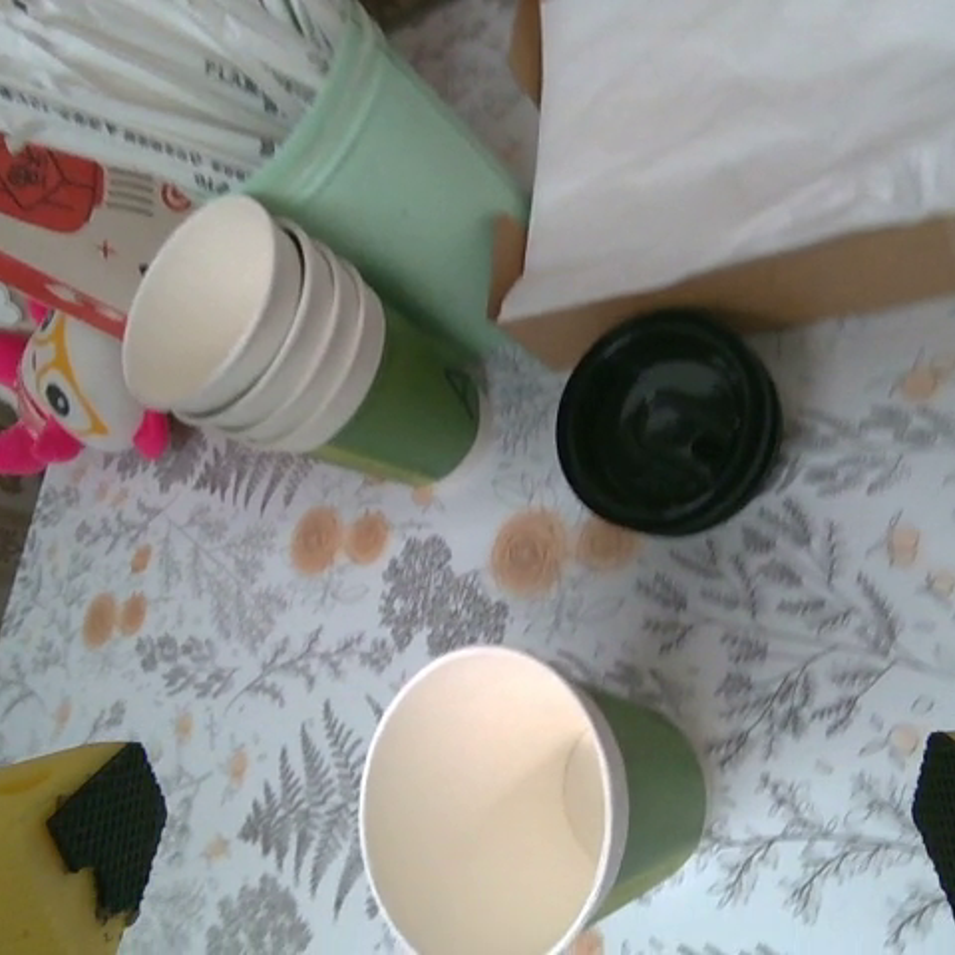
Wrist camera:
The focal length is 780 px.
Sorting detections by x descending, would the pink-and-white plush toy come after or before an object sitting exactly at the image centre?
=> After.
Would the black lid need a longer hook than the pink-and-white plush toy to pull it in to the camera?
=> No.
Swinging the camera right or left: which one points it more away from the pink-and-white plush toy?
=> Right.
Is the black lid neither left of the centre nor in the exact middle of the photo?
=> Yes.
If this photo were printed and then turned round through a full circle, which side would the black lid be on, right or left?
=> Right.
